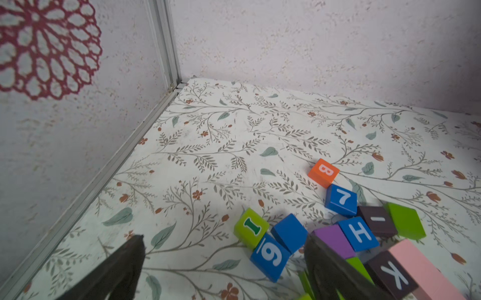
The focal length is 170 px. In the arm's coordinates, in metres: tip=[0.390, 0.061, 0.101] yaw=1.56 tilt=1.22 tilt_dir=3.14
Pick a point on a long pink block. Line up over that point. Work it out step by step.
Long pink block: at (416, 263)
Going straight down, the gripper lands at: (231, 275)
Error right in the picture ≈ 0.179 m
Error up in the picture ≈ 0.006 m
Picture right, in the arm's axes = (cos(yaw), sin(yaw)) = (cos(1.56), sin(1.56)) = (0.011, 1.000)
Picture up, in the arm's axes = (-sin(yaw), cos(yaw)) = (-1.000, 0.011)
Move = error right × picture right + error up × picture up = 0.179 × (0.011, 1.000) + 0.006 × (-1.000, 0.011) = (-0.004, 0.179) m
Target = tip + move = (0.390, 0.061) + (-0.004, 0.179) = (0.386, 0.240) m
Distance to move = √((-0.004)² + 0.179²) = 0.179 m
Already lined up (within 0.02 m)? 0.179 ≥ 0.02, so no
